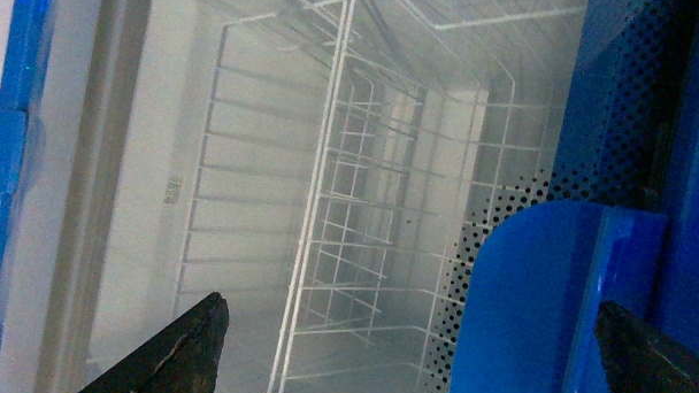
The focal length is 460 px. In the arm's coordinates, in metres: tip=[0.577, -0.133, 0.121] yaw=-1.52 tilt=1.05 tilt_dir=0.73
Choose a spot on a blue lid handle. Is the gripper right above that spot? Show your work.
Blue lid handle: at (540, 334)
Going straight down, the gripper lands at: (482, 313)
Offset right in the picture: about 0.016 m
Offset up in the picture: about -0.005 m
Picture right, in the arm's axes = (cos(yaw), sin(yaw)) = (cos(-1.52), sin(-1.52)) = (0.051, -0.999)
Picture up, in the arm's axes = (-sin(yaw), cos(yaw)) = (0.999, 0.051)
Move = offset right * picture right + offset up * picture up = 0.016 * (0.051, -0.999) + (-0.005) * (0.999, 0.051) = (-0.004, -0.016) m
Goal = tip + move = (0.577, -0.133) + (-0.004, -0.016) = (0.573, -0.149) m
Distance to move = sqrt((-0.004)^2 + (-0.016)^2) = 0.016 m
Lined up (within 0.02 m)? 0.016 < 0.02, so yes
